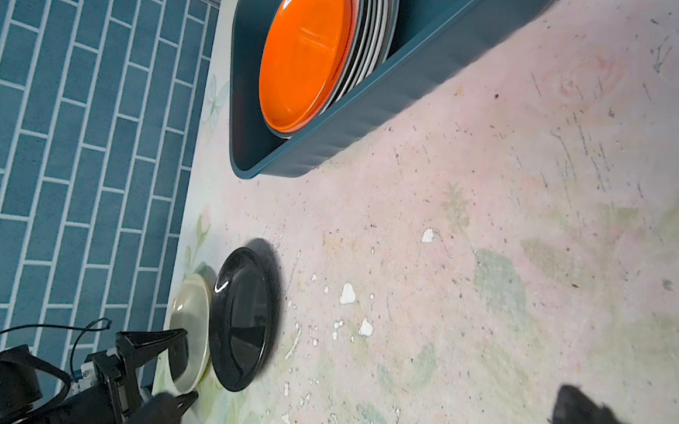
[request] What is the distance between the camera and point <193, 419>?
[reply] That's 57.3cm.
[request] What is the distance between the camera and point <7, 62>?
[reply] That's 62.6cm.
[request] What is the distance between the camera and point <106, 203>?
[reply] That's 71.8cm.
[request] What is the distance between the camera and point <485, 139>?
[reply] That's 27.0cm.
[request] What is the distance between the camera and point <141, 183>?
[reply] That's 75.1cm.
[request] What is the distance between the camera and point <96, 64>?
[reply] That's 69.7cm.
